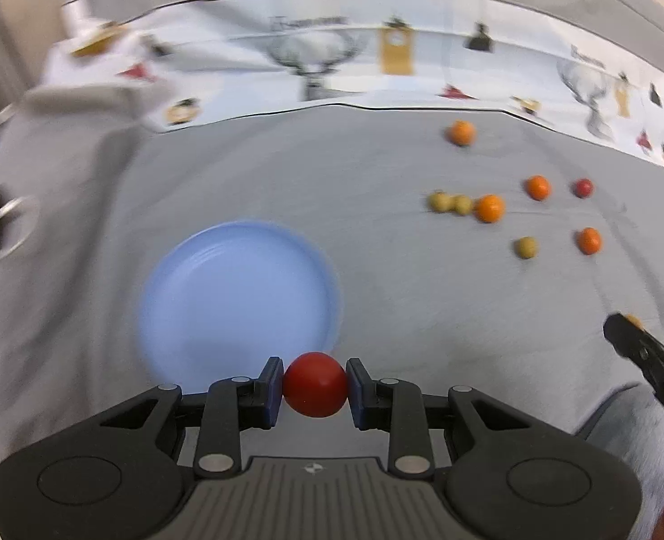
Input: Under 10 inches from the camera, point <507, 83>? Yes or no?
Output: no
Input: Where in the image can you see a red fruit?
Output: <314, 384>
